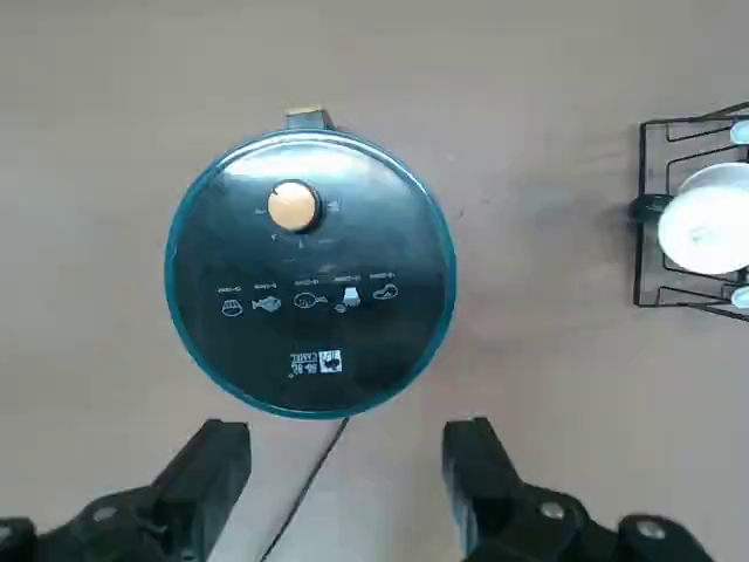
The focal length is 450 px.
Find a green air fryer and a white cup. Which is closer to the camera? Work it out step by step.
Green air fryer: at (310, 274), depth ≈ 31.9 cm
White cup: at (706, 225), depth ≈ 42.8 cm
Comparison: 31.9 < 42.8
Answer: green air fryer
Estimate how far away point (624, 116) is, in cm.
54.3
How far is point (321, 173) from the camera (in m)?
0.309
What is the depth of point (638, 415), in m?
0.599
